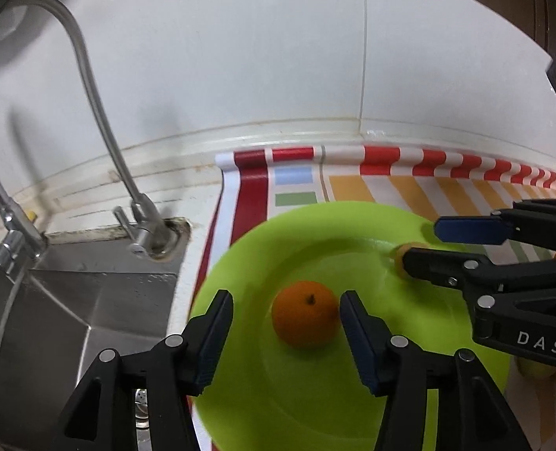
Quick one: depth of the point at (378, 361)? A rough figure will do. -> 7cm.
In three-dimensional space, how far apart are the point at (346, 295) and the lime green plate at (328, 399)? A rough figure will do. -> 7cm.
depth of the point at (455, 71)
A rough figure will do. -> 18cm.
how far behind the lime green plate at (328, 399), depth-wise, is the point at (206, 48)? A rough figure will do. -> 7cm.
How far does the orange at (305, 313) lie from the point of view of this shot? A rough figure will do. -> 11cm.
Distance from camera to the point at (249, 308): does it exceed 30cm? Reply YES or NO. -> NO.
